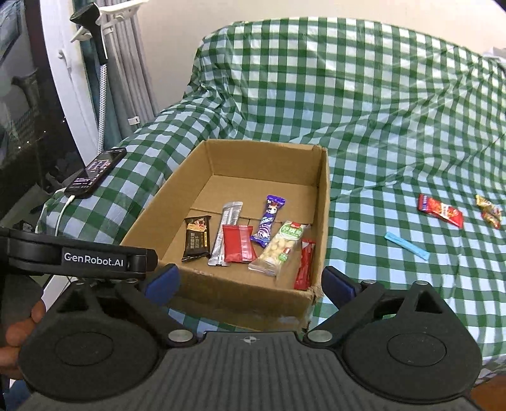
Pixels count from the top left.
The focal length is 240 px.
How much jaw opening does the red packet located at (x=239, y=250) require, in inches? The red packet located at (x=239, y=250): about 1.8 in.
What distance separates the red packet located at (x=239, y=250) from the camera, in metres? The depth is 0.387 m.
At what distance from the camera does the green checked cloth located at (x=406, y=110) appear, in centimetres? It's 52.1 cm away.
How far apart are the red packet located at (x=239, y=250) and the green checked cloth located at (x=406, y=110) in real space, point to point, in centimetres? That's roughly 59.4 cm.
